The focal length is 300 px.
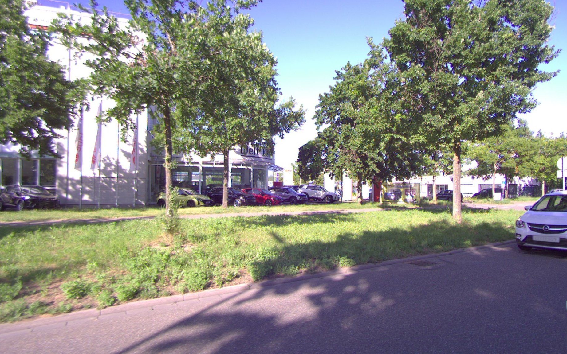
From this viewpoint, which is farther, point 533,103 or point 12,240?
point 533,103

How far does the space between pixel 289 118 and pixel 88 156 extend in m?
14.8

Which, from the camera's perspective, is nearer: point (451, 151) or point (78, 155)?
point (451, 151)

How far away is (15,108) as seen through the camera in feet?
41.8

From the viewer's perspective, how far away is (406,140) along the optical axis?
51.6ft

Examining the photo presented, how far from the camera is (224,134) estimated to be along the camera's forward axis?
1629 cm

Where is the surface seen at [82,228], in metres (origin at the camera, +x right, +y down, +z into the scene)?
(-5.92, 1.47, 8.99)

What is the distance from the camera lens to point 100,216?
539 inches

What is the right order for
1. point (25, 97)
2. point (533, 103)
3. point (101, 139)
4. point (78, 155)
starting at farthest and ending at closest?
point (101, 139), point (78, 155), point (25, 97), point (533, 103)

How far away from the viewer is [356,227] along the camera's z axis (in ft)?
35.7

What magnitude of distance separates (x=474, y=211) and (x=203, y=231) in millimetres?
15701

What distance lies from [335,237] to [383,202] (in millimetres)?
17028

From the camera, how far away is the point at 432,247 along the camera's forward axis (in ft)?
24.7

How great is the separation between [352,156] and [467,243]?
14895 mm

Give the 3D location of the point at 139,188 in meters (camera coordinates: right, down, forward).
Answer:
(-10.65, 0.84, 22.52)

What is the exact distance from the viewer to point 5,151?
2055cm

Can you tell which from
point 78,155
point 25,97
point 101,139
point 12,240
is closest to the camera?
point 12,240

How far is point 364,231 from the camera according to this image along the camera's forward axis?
374 inches

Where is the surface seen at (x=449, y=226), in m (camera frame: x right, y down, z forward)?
(5.85, 1.66, 10.52)

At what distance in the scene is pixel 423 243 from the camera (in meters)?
7.73

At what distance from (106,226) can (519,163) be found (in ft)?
131

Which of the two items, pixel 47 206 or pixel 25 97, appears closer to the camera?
pixel 25 97

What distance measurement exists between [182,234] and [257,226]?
352 cm
